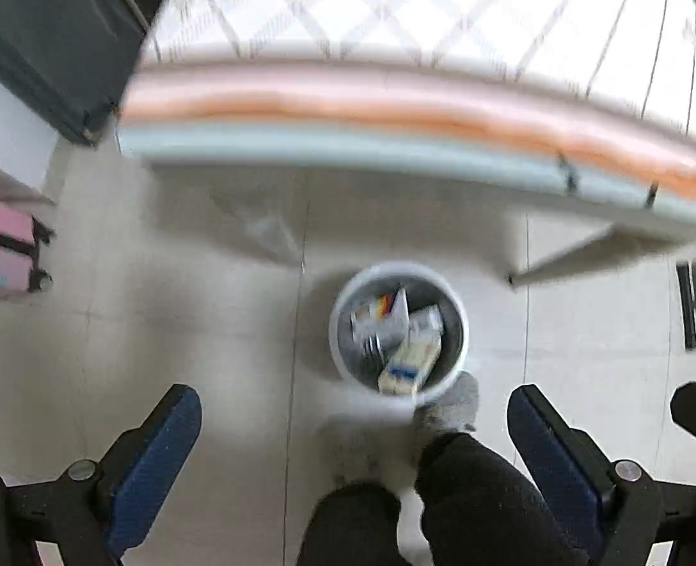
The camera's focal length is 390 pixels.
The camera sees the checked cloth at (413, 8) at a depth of 26.7 cm.
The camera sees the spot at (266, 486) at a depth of 85.9 cm.
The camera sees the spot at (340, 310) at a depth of 69.2 cm.
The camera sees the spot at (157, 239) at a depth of 95.1 cm.
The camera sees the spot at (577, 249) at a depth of 62.7 cm.
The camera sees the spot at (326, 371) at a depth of 92.2 cm.
